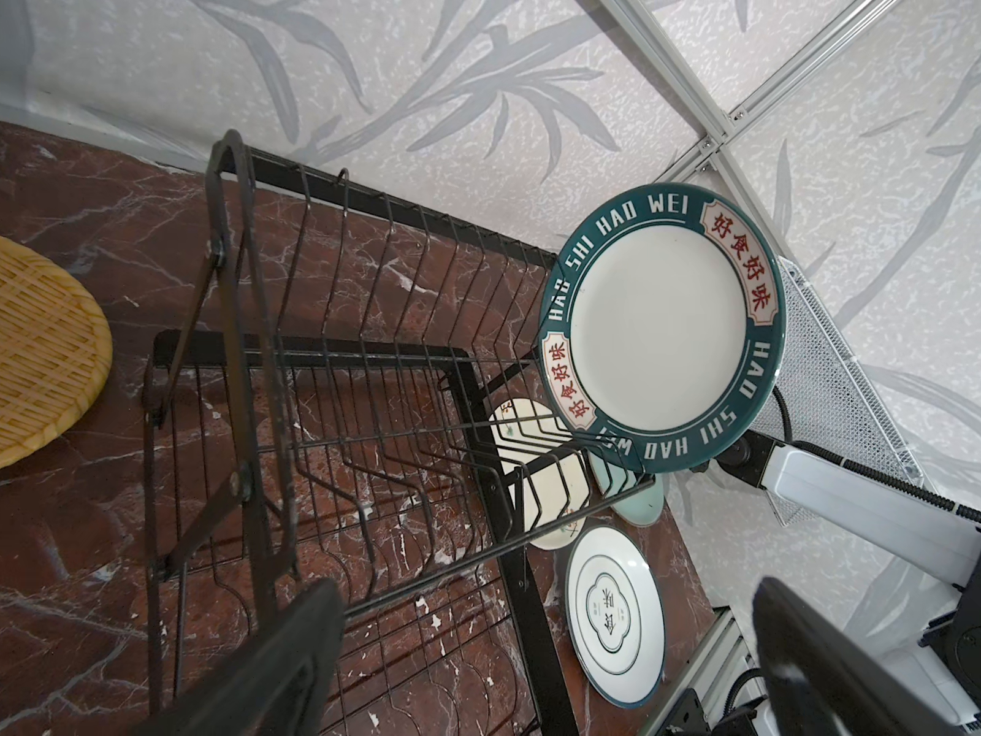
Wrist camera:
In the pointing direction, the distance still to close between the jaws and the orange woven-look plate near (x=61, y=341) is 210 millimeters.
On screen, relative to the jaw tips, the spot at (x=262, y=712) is lower.
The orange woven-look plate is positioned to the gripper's left.
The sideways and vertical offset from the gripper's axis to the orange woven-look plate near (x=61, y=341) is 350 millimeters left and 31 millimeters down.
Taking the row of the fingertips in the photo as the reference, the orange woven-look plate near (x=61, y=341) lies above it.
